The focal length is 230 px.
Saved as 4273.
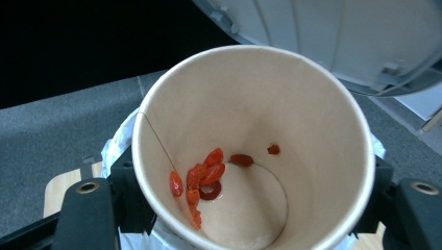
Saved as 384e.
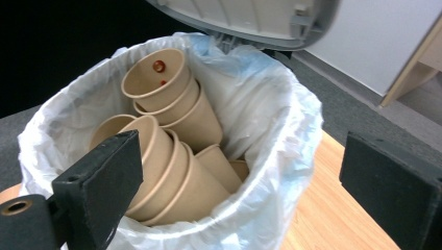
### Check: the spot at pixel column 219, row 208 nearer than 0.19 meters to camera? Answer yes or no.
yes

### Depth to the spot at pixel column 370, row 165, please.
approx. 0.077 meters

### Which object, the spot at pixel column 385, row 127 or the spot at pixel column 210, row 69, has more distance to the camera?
the spot at pixel column 385, row 127

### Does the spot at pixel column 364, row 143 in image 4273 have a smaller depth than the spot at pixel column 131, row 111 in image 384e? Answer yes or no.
yes

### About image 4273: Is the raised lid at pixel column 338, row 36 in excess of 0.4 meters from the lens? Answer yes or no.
no

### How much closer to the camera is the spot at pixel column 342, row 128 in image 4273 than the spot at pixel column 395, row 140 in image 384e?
1.138 meters

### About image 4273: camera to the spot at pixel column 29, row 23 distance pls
approx. 1.112 meters

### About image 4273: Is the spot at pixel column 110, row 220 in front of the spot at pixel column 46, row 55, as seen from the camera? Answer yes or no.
yes

